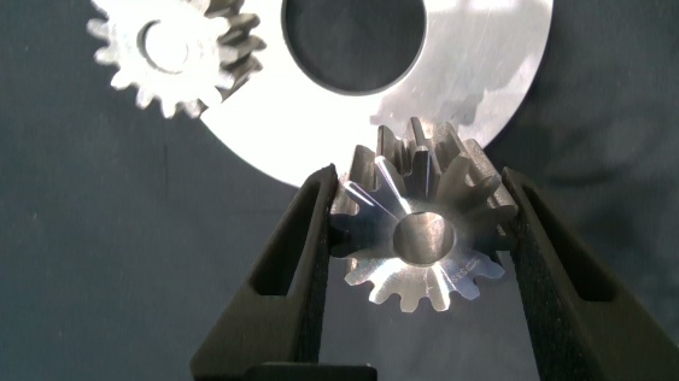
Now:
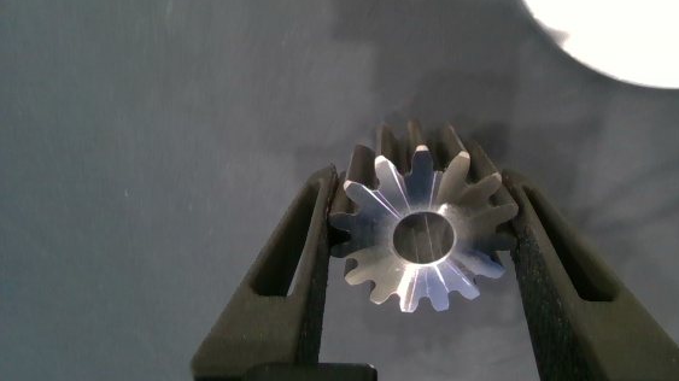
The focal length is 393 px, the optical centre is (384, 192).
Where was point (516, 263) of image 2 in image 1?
on the gripper
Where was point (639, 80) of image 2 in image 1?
hidden
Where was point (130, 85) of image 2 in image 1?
[30, 267]
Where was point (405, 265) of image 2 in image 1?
moved
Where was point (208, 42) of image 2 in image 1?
[70, 231]
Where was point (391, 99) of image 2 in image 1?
[209, 237]
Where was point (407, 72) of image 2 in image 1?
[211, 219]
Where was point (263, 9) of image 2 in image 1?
[96, 203]
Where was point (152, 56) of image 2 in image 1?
[37, 247]
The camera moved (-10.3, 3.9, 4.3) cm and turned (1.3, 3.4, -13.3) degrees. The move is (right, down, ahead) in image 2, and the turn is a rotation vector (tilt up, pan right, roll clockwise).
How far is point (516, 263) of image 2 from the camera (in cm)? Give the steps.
In image 1: it moves with the camera, so can't triangulate
Depth ~ 10.6 cm
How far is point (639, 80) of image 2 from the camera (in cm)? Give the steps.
In image 1: hidden, so can't triangulate
Depth ~ 12.9 cm
